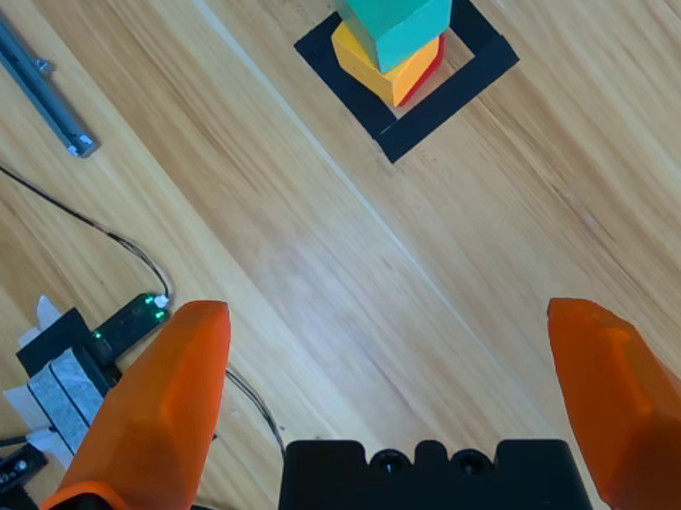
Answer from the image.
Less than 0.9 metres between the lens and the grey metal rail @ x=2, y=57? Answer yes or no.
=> yes
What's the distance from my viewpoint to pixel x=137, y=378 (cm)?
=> 10.6 centimetres
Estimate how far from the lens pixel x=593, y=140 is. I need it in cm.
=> 34.2 centimetres
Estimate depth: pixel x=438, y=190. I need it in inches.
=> 14.0 inches
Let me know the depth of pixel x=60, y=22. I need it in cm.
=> 39.8 centimetres
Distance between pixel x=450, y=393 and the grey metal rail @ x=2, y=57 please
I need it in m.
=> 0.371 metres
